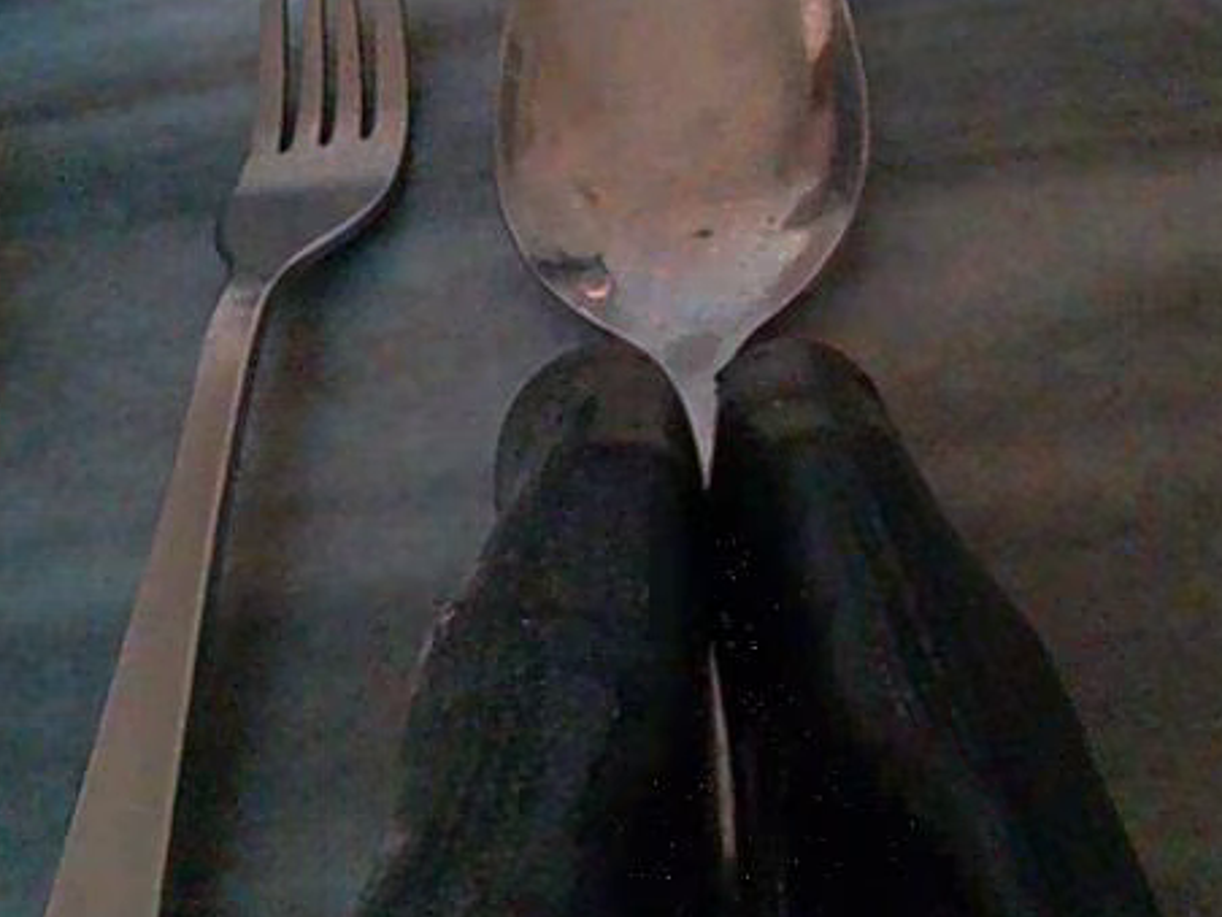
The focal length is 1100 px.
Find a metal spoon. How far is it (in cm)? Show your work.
Location: (679, 120)
Edge pixels: (509, 21), (849, 220)
Size in the image = √((849 − 509)² + (220 − 21)²) = 394 px
Actual size ≈ 4.6 cm
Distance = focal length × actual size / size in the image = 1100 × 4.6 / 394 = 12.8 cm
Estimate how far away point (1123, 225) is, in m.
0.116
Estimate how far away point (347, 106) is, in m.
0.138
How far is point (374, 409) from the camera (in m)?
0.117
